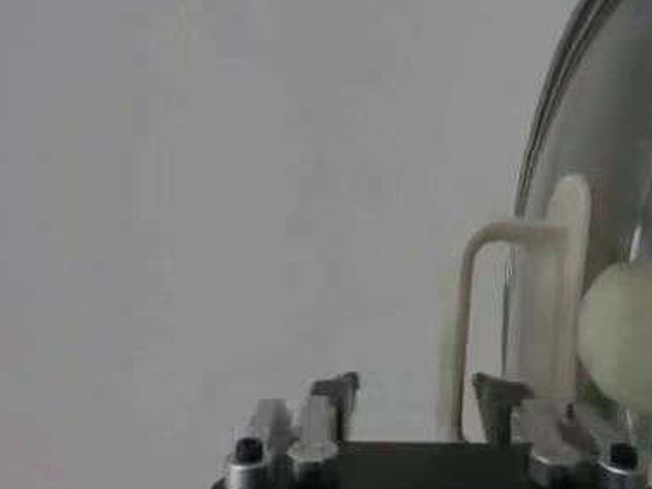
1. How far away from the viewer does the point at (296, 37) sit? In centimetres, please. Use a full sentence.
The camera is separated from the point at (296, 37) by 50.6cm.
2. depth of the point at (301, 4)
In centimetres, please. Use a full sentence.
The camera sees the point at (301, 4) at a depth of 50.3cm.
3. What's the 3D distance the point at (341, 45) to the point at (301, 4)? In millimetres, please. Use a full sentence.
The actual distance between the point at (341, 45) and the point at (301, 4) is close to 49mm.
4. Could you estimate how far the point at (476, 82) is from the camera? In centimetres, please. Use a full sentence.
Along the camera's viewing axis, the point at (476, 82) is 49.2cm out.
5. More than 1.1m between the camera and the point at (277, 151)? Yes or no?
no
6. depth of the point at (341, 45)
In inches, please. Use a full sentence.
The estimated depth of the point at (341, 45) from the camera is 19.8in.
